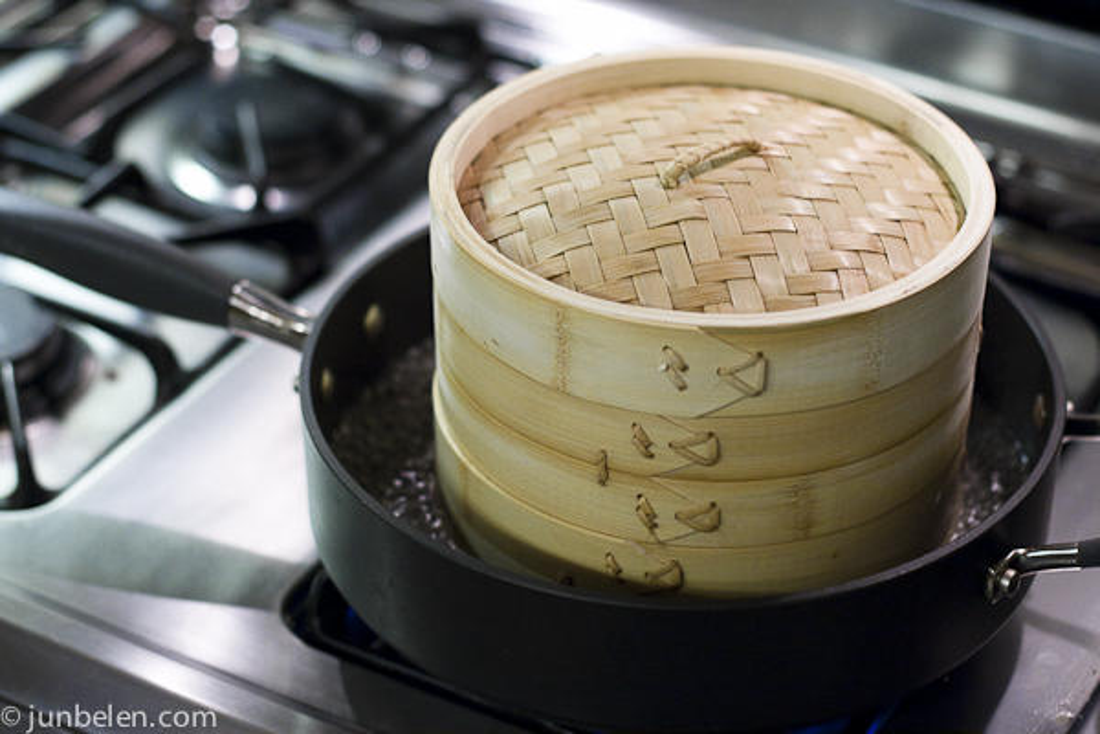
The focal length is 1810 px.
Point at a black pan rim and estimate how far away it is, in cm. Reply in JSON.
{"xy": [679, 604], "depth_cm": 75.5}
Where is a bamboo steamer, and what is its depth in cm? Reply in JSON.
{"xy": [704, 318], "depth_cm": 71.9}
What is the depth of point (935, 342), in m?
0.764
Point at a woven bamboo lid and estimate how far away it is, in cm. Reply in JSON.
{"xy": [708, 199], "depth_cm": 78.1}
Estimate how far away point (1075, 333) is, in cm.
110.2
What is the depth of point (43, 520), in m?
0.998
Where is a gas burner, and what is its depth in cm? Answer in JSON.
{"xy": [248, 142], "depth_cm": 125.9}
